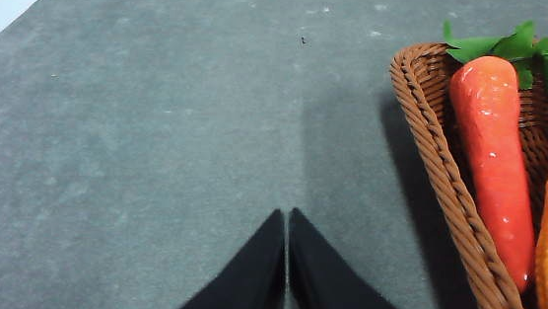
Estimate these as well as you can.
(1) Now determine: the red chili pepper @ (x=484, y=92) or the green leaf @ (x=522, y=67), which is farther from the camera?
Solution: the green leaf
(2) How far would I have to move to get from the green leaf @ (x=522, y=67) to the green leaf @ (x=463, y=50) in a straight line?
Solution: around 4.4 centimetres
